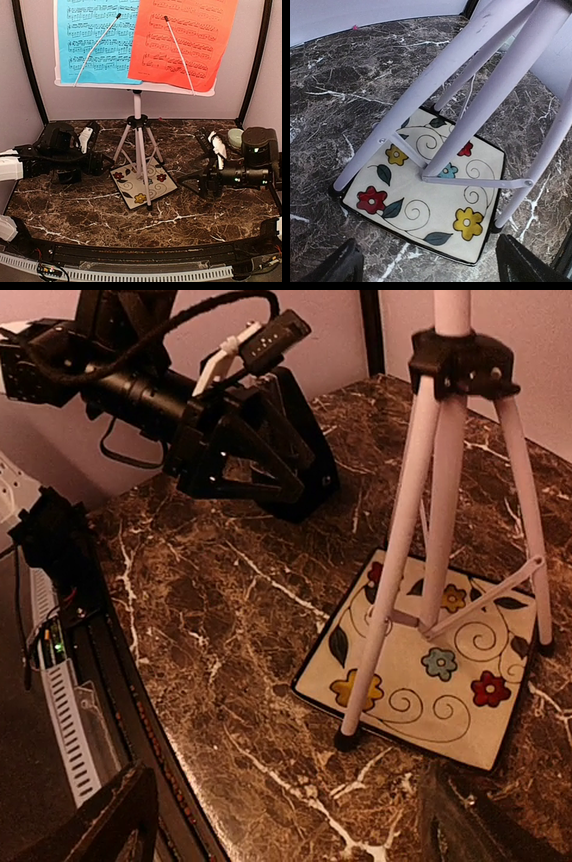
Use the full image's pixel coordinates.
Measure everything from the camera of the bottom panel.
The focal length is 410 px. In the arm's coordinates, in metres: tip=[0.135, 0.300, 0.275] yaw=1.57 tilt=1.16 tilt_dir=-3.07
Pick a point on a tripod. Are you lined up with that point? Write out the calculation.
Tripod: at (440, 504)
Going straight down, the gripper lands at: (339, 843)
Offset right in the picture ≈ 0.090 m
Offset up in the picture ≈ 0.181 m
Picture right, in the arm's axes = (cos(yaw), sin(yaw)) = (cos(1.57), sin(1.57)) = (0.001, 1.000)
Picture up, in the arm's axes = (-sin(yaw), cos(yaw)) = (-1.000, 0.001)
Move = offset right × picture right + offset up × picture up = 0.090 × (0.001, 1.000) + 0.181 × (-1.000, 0.001) = (-0.181, 0.090) m
Goal = tip + move = (0.135, 0.300) + (-0.181, 0.090) = (-0.046, 0.390) m
Distance to move = √((-0.181)² + 0.090²) = 0.202 m
Lined up (within 0.02 m)? 0.202 ≥ 0.02, so no
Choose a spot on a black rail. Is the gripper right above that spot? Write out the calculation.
Black rail: at (98, 681)
Going straight down, the gripper lands at: (339, 843)
Offset right in the picture ≈ -0.276 m
Offset up in the picture ≈ 0.175 m
Picture right, in the arm's axes = (cos(yaw), sin(yaw)) = (cos(1.57), sin(1.57)) = (0.001, 1.000)
Picture up, in the arm's axes = (-sin(yaw), cos(yaw)) = (-1.000, 0.001)
Move = offset right × picture right + offset up × picture up = -0.276 × (0.001, 1.000) + 0.175 × (-1.000, 0.001) = (-0.175, -0.276) m
Goal = tip + move = (0.135, 0.300) + (-0.175, -0.276) = (-0.040, 0.024) m
Distance to move = √((-0.175)² + (-0.276)²) = 0.327 m
Lined up (within 0.02 m)? 0.327 ≥ 0.02, so no
